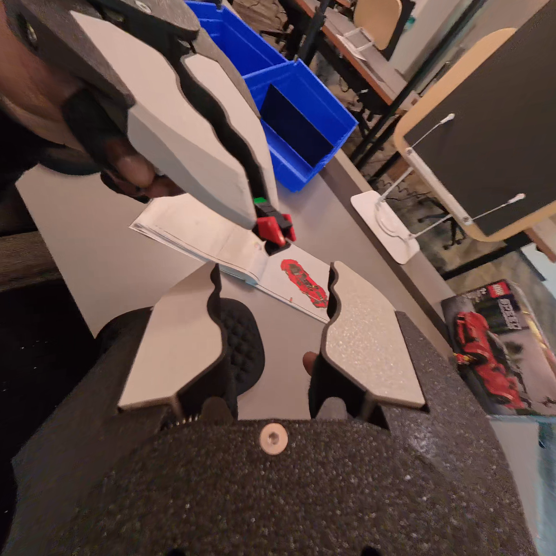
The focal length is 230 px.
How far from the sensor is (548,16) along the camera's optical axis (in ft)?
1.252

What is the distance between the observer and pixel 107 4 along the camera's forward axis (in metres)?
0.091

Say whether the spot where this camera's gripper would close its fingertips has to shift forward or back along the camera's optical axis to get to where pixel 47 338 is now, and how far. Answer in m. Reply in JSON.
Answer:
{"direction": "forward", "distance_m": 0.088}

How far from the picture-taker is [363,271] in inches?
20.34

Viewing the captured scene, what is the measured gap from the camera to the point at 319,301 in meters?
0.419

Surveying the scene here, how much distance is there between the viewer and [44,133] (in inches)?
5.27

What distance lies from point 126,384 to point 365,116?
342.2cm

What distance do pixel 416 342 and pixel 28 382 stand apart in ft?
1.022

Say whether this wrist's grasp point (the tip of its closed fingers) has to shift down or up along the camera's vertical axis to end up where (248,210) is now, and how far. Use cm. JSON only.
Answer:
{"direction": "up", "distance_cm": 1.9}

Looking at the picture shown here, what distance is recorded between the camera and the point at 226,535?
38 mm

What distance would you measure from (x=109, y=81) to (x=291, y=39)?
295.7cm

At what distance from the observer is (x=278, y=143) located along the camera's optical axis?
1.885 feet

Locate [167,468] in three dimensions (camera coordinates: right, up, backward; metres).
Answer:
(-0.022, -0.037, -0.045)

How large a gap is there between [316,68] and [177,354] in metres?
3.098

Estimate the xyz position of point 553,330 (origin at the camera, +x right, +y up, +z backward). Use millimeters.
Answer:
(3337, -640, -2825)

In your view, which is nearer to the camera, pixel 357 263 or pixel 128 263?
pixel 128 263

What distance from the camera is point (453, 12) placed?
376.0 centimetres

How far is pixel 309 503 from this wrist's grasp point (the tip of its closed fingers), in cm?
11.4

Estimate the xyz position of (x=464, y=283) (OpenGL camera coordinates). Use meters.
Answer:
(1.852, -0.056, -2.319)

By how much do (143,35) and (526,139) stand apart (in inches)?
24.59

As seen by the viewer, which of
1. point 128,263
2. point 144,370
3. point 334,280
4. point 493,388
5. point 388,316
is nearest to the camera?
point 144,370

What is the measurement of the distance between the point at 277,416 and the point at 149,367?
27.9 centimetres

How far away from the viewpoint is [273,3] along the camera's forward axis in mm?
3150

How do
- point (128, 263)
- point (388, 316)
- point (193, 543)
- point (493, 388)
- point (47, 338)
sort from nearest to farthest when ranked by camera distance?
point (193, 543) → point (388, 316) → point (47, 338) → point (128, 263) → point (493, 388)

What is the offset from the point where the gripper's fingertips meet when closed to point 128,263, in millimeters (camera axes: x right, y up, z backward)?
(-190, 11, -155)

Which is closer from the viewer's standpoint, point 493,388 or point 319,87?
point 493,388

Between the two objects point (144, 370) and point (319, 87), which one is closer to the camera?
point (144, 370)
